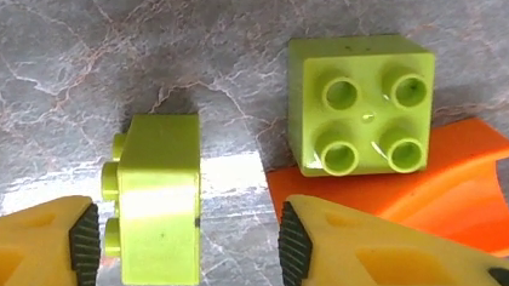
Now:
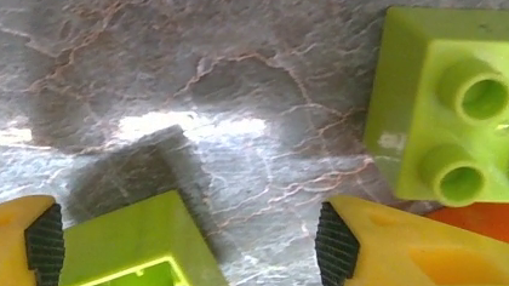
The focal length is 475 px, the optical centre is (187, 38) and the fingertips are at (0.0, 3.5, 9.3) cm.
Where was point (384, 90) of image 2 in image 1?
[292, 100]
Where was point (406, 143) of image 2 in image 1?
[302, 135]
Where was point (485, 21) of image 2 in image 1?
[349, 43]
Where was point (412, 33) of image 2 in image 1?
[297, 56]
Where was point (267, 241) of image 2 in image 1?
[228, 230]
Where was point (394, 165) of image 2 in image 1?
[300, 153]
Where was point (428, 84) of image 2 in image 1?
[307, 90]
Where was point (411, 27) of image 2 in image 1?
[297, 52]
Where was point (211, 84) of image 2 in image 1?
[170, 106]
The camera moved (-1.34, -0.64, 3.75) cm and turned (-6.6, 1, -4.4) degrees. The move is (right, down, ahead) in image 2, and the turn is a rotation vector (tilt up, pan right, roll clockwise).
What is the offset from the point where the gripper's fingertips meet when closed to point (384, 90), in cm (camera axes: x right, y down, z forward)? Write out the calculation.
Match in image 1: (292, 100)
Lens distortion: small
Corrected for the turn = (292, 100) rotated by (6.6, -1, 4.4) degrees = (280, 52)
Parallax in x = 280 - 384 = -104 px
Pixels from centre = 280 - 187 = 93 px
Depth = (focal length × move right - pixels from centre × move ahead) / parallax = (475 × (-1.34) - 93 × 3.75) / (-104) = (-636.5 - 348.75) / (-104) = -985.25 / (-104) = 9.5 cm
Right of the camera = (x - centre x) × depth / focal length = (384 - 187) × 9.5 / 475 = 3.9 cm
Down from the camera = (y - centre y) × depth / focal length = (90 - 38) × 9.5 / 475 = 1.0 cm
From the fingertips = (right, down, depth) - fingertips = (3.9, 1.0, 9.5) - (0.0, 3.5, 9.3) = (3.9, -2.5, 0.2) cm
Between the fingers? no
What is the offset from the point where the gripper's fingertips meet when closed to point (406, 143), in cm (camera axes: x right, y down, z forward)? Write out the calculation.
Match in image 1: (302, 135)
Lens distortion: small
Corrected for the turn = (302, 135) rotated by (6.6, -1, 4.4) degrees = (286, 87)
Parallax in x = 286 - 406 = -120 px
Pixels from centre = 286 - 187 = 99 px
Depth = (focal length × move right - pixels from centre × move ahead) / parallax = (475 × (-1.34) - 99 × 3.75) / (-120) = (-636.5 - 371.25) / (-120) = -1007.75 / (-120) = 8.4 cm
Right of the camera = (x - centre x) × depth / focal length = (406 - 187) × 8.4 / 475 = 3.9 cm
Down from the camera = (y - centre y) × depth / focal length = (143 - 38) × 8.4 / 475 = 1.9 cm
From the fingertips = (right, down, depth) - fingertips = (3.9, 1.9, 8.4) - (0.0, 3.5, 9.3) = (3.9, -1.6, -0.9) cm
Between the fingers? no
